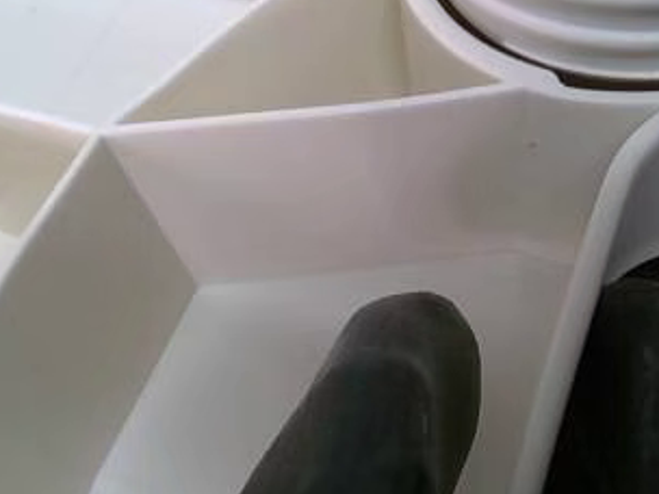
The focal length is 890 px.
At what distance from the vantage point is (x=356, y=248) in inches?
5.05

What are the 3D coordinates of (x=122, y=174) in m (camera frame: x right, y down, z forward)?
(-0.027, -0.010, 0.122)

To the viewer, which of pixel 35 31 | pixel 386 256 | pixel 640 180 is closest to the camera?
pixel 640 180

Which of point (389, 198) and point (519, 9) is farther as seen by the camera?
point (389, 198)

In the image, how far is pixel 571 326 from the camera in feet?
0.251

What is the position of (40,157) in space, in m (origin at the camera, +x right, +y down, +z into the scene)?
(-0.040, -0.013, 0.129)

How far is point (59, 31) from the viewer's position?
6.87 inches

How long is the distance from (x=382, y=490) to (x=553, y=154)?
52 mm

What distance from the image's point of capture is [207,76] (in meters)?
0.127

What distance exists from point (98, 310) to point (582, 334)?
72 mm

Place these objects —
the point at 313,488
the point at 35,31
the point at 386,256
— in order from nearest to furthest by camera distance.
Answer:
the point at 313,488 < the point at 386,256 < the point at 35,31

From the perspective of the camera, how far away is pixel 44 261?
0.115 m

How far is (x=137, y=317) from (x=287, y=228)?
0.085ft

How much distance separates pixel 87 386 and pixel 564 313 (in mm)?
74

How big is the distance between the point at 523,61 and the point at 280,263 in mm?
55

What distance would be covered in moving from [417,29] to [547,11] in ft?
0.085

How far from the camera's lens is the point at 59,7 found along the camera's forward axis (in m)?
0.179

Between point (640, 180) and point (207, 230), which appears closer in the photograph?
point (640, 180)

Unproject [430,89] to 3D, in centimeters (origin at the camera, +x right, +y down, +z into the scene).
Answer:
(1.3, -2.0, 11.1)

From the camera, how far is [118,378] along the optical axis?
0.131 meters

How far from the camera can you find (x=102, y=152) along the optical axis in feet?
0.390

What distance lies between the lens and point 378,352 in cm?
7.6

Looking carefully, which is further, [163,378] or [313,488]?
[163,378]
